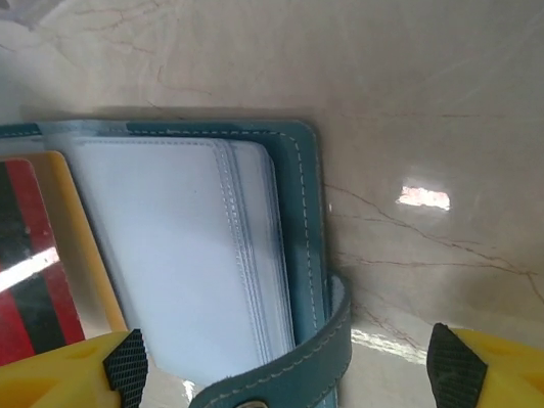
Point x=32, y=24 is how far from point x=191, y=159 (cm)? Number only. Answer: 7.1
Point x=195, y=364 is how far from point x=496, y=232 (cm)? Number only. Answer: 11.9
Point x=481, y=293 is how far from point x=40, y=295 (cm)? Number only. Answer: 13.4
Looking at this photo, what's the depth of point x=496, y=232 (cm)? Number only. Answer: 8.4
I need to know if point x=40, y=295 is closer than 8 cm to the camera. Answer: Nope.
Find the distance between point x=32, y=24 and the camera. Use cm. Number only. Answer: 12.4
